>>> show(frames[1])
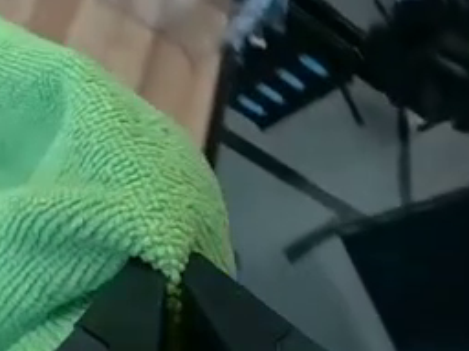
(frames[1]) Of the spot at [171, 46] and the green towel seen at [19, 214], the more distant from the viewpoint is the spot at [171, 46].
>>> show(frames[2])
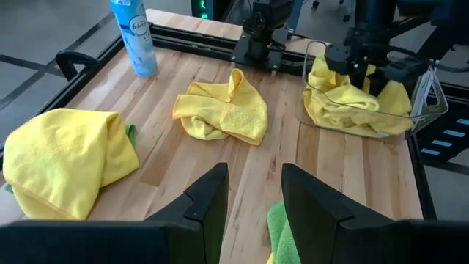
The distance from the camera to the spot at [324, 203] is 0.069 m.
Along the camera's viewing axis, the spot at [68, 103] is 0.515 m out.
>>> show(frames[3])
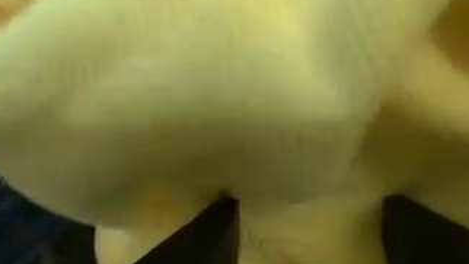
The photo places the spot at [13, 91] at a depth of 0.077 m.
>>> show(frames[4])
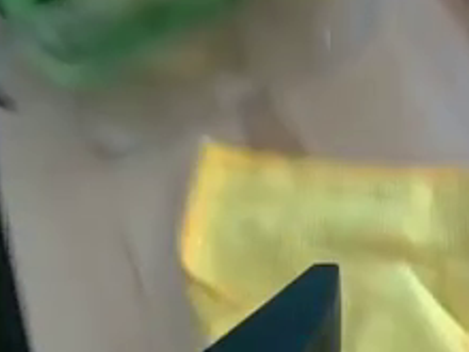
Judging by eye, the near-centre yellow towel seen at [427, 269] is 0.250 m from the camera.
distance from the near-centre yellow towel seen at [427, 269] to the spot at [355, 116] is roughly 0.074 m
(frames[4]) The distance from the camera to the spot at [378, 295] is 0.235 m.
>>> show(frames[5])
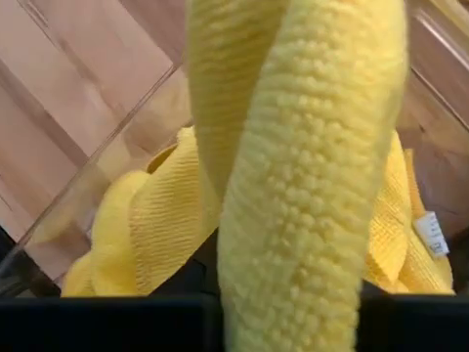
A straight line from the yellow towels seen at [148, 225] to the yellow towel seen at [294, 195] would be 0.092 m long.
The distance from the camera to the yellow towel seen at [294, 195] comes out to 0.058 m.
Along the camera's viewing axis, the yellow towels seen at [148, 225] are 0.135 m out.
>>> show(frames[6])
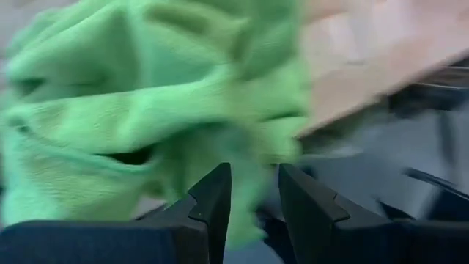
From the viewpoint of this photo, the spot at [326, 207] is 0.067 m away.
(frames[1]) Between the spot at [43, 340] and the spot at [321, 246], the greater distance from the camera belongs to the spot at [321, 246].
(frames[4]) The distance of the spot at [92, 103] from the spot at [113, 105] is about 0.011 m.
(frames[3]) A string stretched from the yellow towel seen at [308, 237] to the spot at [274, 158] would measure 0.030 m.
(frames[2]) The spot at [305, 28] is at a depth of 2.491 m.
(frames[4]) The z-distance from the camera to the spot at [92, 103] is 0.334 m.
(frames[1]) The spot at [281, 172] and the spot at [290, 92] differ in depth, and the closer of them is the spot at [290, 92].
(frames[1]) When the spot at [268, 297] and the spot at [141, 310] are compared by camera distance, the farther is the spot at [268, 297].
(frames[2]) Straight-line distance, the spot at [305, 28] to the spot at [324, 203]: 2.763 m.
